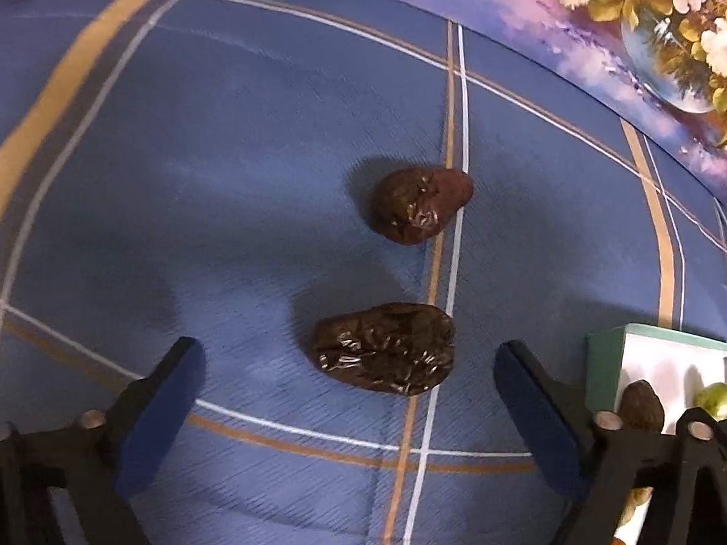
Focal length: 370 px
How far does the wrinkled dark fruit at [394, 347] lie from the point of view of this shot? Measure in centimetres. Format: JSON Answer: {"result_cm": 13.1}
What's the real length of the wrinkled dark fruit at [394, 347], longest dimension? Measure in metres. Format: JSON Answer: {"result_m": 0.053}
